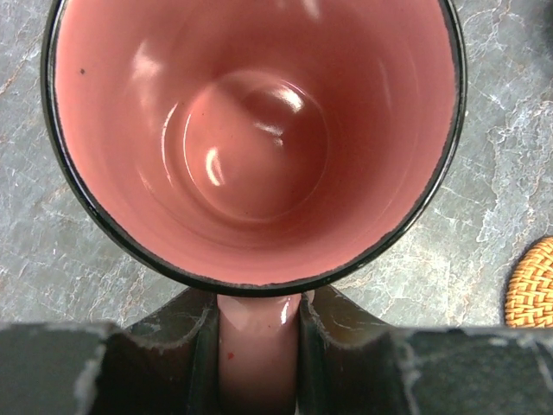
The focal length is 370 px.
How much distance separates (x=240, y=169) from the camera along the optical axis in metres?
0.14

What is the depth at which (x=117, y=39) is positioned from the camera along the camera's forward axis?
9.1cm

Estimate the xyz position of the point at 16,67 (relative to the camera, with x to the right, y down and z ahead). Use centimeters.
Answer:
(-16.9, -9.1, 23.5)

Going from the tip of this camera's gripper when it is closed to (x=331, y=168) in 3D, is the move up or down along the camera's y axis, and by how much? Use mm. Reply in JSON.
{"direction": "up", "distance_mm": 33}

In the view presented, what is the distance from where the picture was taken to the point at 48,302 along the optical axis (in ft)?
0.72

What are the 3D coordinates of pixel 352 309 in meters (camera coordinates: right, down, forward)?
(0.017, 0.023, 0.086)

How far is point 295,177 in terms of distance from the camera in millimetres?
141

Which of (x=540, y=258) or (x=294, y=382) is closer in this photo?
(x=294, y=382)

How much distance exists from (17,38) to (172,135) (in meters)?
0.20

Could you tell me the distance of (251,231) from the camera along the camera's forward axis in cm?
13.2

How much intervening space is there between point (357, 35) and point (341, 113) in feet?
0.09

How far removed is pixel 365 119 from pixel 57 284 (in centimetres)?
20.6

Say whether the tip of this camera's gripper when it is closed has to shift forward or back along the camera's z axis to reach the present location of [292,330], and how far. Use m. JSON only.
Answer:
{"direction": "back", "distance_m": 0.053}

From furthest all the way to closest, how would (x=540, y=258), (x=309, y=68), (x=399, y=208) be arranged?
(x=540, y=258)
(x=309, y=68)
(x=399, y=208)

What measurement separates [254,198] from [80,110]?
0.07 metres

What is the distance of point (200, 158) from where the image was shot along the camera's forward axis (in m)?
0.14

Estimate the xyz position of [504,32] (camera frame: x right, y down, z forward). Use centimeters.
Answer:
(14.1, -10.8, 23.3)

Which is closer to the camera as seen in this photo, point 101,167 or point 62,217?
point 101,167

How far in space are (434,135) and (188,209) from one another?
76mm

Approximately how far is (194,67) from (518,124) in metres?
0.20

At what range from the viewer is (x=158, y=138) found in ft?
0.39

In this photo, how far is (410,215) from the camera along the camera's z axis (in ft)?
0.25

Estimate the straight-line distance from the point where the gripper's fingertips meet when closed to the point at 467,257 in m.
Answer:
0.14

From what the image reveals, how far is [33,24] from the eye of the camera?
0.24 meters

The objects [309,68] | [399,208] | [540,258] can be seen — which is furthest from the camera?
[540,258]

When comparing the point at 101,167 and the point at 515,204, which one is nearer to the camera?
the point at 101,167

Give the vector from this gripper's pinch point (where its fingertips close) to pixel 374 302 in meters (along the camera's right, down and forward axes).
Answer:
(0.063, 0.036, 0.069)
